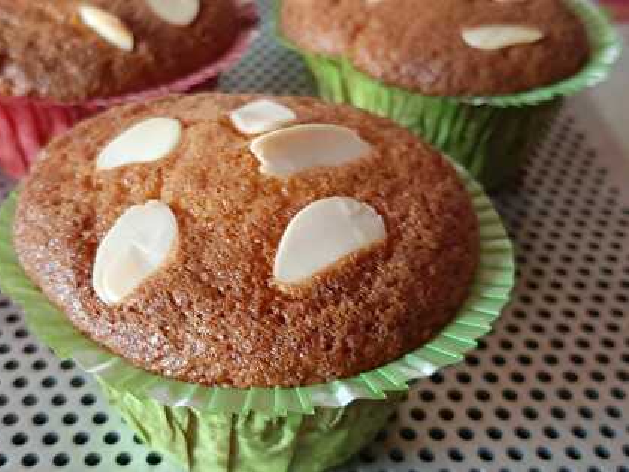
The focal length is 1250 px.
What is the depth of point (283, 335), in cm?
17.9
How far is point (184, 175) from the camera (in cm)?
19.5
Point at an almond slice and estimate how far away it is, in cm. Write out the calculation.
Pixel: (307, 148)
Edges: (254, 154), (369, 145)
Span in the image = sqrt((369 - 254)^2 + (154 - 145)^2) = 115 px
Physical span: about 1.8 cm
Distance = focal length * physical span / span in the image = 1250 * 1.8 / 115 = 19.6 cm
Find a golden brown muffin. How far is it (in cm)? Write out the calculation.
Pixel: (242, 242)
Edges: (14, 229), (475, 265)
Span in the image = sqrt((475 - 14)^2 + (265 - 229)^2) = 462 px
Physical span: about 6.9 cm
Distance = focal length * physical span / span in the image = 1250 * 6.9 / 462 = 18.7 cm
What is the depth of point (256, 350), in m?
0.178
